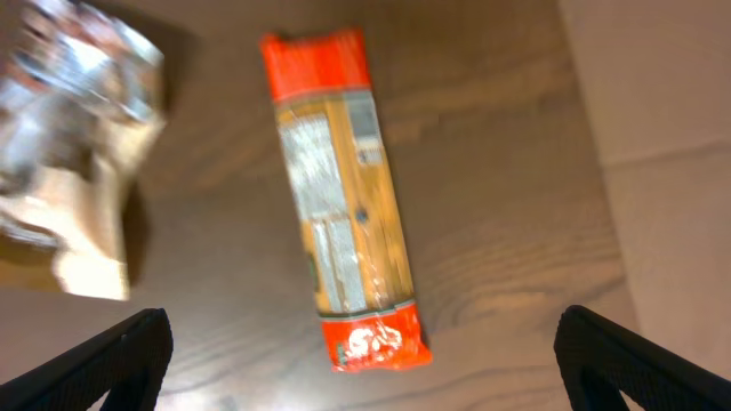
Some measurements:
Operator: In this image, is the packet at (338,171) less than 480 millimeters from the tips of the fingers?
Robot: Yes.
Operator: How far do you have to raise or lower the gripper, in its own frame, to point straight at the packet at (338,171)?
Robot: Down: 27 millimeters.
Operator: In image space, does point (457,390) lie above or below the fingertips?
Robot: Below.
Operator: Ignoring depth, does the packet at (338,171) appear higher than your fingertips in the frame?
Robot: Yes.
